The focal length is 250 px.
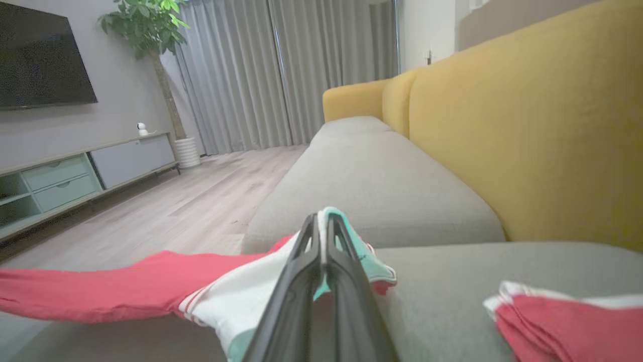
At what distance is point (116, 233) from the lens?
4.958 feet

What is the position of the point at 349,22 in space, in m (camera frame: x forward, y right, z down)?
(3.070, 0.351, -2.247)

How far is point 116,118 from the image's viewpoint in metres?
2.440

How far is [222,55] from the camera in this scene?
3.352 meters

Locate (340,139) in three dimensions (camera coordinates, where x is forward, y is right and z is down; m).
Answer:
(1.318, 0.101, -0.329)

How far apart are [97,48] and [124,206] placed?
166.2 centimetres

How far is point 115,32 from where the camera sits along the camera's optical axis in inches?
98.19

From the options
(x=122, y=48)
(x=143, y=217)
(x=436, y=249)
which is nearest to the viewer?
(x=436, y=249)

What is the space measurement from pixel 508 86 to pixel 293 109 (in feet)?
10.976

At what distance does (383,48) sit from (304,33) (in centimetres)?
104.1

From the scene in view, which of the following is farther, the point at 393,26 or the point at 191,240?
the point at 393,26

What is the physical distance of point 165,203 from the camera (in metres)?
1.945

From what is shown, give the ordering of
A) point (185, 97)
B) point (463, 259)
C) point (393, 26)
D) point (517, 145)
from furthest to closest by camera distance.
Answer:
point (185, 97), point (393, 26), point (517, 145), point (463, 259)

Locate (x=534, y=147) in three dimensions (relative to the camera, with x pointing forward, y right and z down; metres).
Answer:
(0.411, 0.362, -0.091)

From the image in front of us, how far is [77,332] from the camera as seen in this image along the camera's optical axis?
25.5cm

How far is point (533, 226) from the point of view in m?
0.435

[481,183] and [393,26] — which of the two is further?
[393,26]

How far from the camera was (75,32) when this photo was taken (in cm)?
207.9

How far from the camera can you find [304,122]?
3.585 m

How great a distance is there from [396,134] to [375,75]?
7.973 feet

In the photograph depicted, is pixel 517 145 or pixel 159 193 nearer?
pixel 517 145

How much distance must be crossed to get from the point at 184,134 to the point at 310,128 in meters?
1.679

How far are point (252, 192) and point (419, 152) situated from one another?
132.2 centimetres
